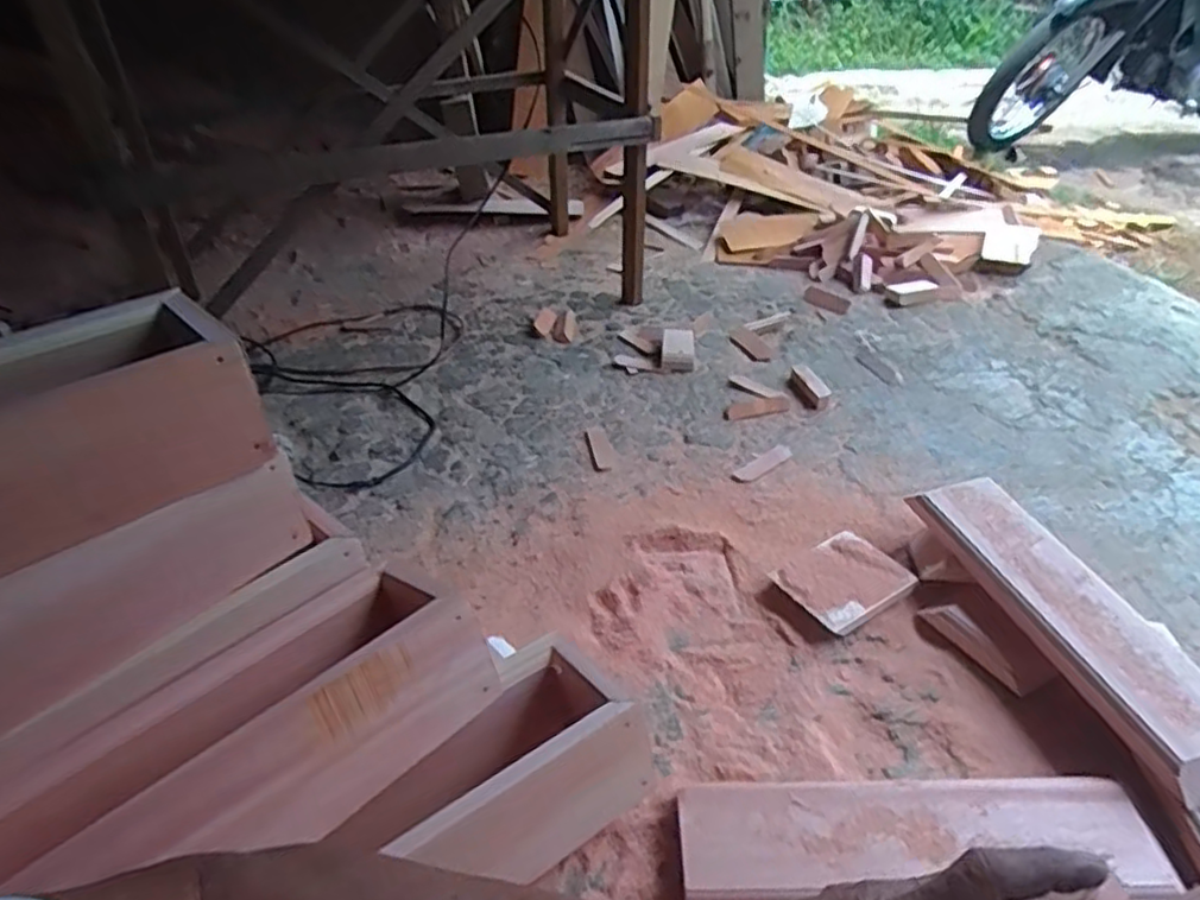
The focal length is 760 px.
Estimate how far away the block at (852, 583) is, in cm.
93.0
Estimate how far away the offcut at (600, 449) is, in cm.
119.8
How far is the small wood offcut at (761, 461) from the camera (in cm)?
115.9
